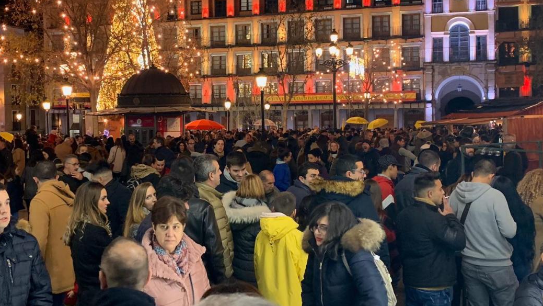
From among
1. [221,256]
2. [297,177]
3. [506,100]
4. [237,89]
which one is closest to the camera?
[221,256]

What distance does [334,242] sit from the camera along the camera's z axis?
436 cm

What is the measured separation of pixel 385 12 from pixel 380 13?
17.6 inches

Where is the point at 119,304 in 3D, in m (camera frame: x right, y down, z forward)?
(-0.61, 0.61, 2.77)

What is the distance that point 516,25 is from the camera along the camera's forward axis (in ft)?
181

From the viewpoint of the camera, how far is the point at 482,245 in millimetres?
6128

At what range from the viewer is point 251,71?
195ft

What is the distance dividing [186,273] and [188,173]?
2.80 metres

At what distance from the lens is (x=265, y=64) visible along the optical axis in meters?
57.3

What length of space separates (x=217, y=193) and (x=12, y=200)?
13.7 ft

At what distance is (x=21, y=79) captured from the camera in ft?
153

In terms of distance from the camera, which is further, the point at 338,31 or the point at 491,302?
the point at 338,31

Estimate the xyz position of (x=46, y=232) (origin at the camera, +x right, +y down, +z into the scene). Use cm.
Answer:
(-201, 71, 602)

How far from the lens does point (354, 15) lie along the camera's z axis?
58.4 meters

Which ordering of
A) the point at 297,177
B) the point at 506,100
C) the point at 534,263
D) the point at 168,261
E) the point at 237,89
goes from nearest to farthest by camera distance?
the point at 168,261
the point at 534,263
the point at 297,177
the point at 506,100
the point at 237,89

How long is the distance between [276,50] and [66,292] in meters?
52.1

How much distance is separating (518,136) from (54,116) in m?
53.9

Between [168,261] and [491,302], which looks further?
[491,302]

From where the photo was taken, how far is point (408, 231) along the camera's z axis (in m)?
5.88

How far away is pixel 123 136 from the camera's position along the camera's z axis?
16.9m

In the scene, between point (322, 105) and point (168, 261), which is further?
point (322, 105)

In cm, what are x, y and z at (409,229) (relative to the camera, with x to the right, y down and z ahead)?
(114, 64, 588)

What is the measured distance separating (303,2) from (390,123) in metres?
12.6
